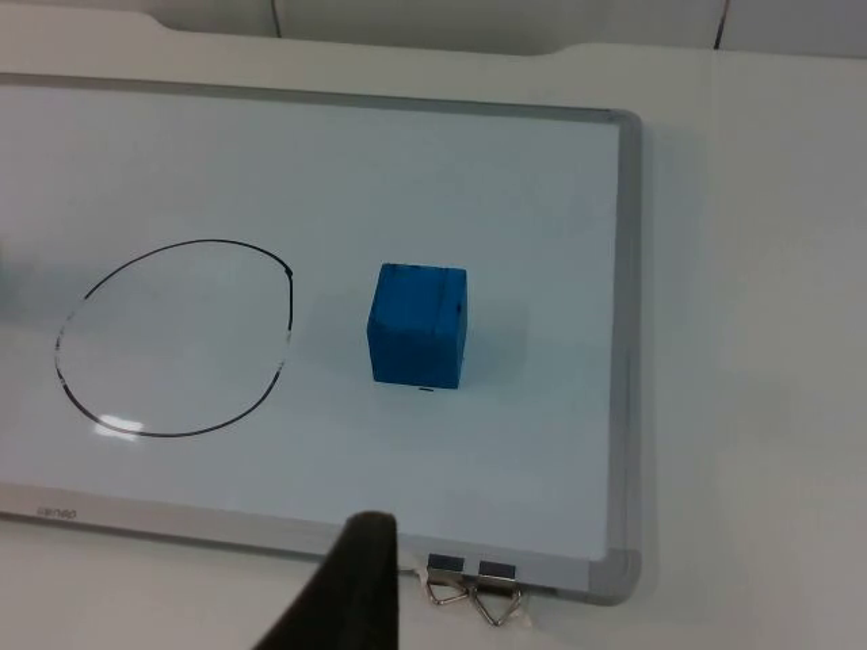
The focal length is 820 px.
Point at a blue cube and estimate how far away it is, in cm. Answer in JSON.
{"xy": [420, 325], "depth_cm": 43.5}
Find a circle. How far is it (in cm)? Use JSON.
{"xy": [176, 337], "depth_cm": 50.5}
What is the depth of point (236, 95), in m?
0.673
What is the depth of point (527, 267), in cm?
53.3
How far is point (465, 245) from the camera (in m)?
0.549
